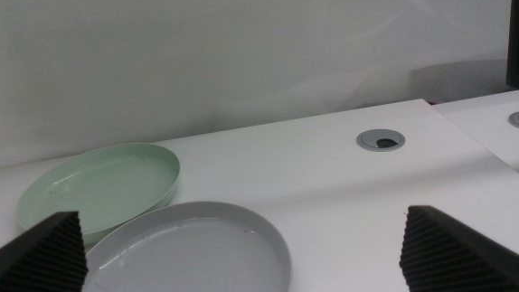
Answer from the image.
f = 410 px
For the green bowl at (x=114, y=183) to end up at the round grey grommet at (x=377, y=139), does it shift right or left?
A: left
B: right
B
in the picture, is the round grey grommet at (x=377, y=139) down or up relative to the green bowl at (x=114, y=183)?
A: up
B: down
A
